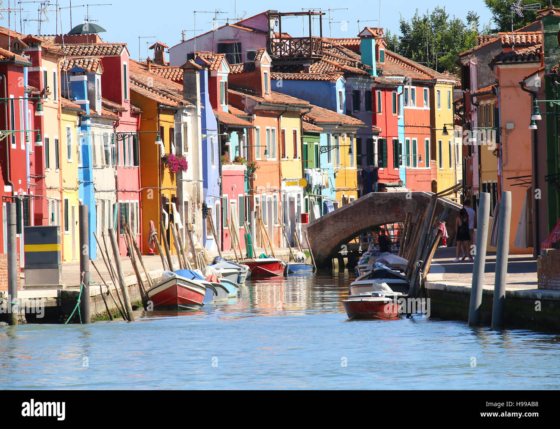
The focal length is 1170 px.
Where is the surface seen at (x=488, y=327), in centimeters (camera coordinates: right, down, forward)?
(389, 210, 2188)

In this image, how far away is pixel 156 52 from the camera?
58.4m

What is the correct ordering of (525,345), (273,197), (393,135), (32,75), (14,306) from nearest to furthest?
1. (525,345)
2. (14,306)
3. (32,75)
4. (273,197)
5. (393,135)

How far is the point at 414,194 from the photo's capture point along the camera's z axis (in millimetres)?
47125

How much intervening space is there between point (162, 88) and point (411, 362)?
98.7ft

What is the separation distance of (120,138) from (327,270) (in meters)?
11.3

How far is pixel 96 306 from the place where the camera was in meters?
25.2

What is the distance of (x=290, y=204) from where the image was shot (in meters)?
56.5

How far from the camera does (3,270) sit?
23828mm

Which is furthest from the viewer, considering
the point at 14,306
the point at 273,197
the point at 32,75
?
the point at 273,197

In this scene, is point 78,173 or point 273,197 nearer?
point 78,173

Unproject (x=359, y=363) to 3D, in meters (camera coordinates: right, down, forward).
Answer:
(1.32, 2.49, 19.58)

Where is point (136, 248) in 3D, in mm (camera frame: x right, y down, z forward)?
(-3548, 835, 29016)

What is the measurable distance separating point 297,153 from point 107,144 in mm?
17379

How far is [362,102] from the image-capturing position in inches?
2537

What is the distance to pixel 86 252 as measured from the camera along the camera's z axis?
23391 millimetres

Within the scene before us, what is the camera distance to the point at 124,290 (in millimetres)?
24891

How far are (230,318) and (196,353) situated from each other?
6509 millimetres

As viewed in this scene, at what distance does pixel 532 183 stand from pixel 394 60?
131ft

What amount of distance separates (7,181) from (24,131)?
4.70ft

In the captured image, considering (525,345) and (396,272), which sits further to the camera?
(396,272)

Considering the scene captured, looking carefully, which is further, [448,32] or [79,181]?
[448,32]

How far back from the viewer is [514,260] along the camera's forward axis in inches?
1264
